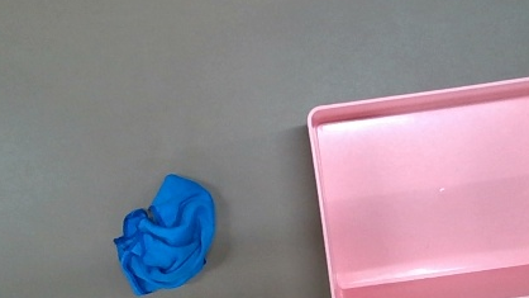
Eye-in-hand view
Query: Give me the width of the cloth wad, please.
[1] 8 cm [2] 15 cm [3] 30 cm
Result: [2]
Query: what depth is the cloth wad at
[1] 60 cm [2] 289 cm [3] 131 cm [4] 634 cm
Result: [1]
